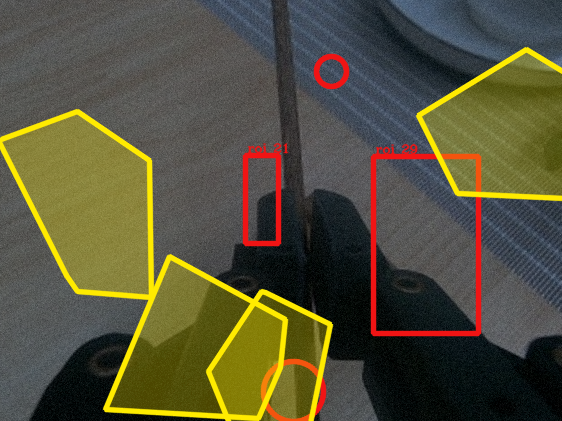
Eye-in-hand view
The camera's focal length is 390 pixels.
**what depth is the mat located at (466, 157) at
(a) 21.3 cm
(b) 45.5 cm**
a

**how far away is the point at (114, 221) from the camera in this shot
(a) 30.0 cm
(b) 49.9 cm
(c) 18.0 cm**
c

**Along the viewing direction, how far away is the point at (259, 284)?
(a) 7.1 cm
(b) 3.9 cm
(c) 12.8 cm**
a

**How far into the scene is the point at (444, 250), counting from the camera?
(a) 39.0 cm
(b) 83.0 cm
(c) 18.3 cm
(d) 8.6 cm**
c

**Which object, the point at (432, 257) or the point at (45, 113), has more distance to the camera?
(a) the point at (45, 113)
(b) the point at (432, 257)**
a

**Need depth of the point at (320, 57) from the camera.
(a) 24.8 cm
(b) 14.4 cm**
a

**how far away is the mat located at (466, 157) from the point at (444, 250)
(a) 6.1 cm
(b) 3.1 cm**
a

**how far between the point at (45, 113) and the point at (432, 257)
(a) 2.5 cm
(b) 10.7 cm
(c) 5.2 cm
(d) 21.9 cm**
d

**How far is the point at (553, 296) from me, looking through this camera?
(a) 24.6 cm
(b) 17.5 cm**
b

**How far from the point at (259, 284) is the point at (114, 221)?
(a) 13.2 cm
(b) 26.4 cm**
a

